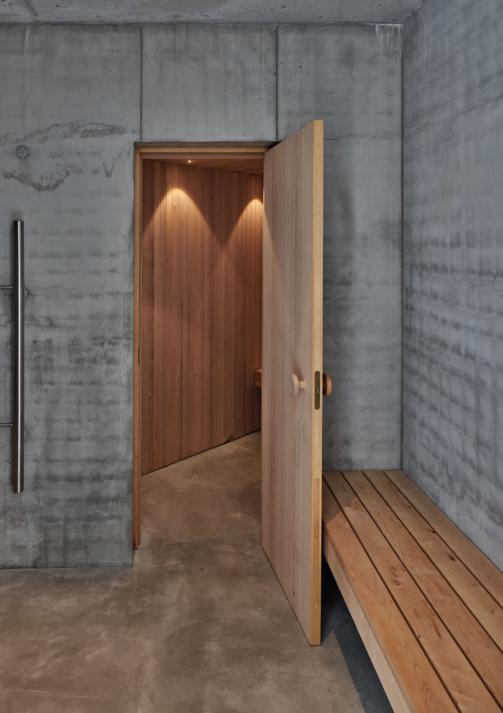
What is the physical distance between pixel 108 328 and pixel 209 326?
2001 millimetres

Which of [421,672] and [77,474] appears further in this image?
[77,474]

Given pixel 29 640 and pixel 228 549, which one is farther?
pixel 228 549

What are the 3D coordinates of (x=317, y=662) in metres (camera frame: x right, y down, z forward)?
(0.26, 1.20, 2.27)

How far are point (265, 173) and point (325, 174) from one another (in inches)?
13.2

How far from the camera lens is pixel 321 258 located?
2250mm

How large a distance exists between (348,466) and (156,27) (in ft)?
8.08

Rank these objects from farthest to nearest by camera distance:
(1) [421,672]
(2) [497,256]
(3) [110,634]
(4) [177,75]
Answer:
(4) [177,75] > (3) [110,634] > (2) [497,256] > (1) [421,672]

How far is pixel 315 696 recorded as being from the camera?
208 cm

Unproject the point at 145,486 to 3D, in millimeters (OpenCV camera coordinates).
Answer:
(-762, 935, 4152)

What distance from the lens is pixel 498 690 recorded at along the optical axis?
147 cm

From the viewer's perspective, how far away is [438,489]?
2605mm

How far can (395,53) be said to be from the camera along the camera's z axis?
2.94 meters

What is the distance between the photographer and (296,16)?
2.81 m

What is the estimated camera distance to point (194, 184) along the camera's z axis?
15.4ft

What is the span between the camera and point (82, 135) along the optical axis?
9.53ft

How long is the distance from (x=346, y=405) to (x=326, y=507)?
63 cm

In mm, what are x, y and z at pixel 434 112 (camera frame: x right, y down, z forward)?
(812, -1085, 2562)

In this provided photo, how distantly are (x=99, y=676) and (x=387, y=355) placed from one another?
1.98 meters

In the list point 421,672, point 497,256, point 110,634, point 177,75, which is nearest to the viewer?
point 421,672

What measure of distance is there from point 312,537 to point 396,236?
5.30ft

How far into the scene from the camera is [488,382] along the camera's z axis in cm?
213

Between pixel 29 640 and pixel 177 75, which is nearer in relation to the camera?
pixel 29 640
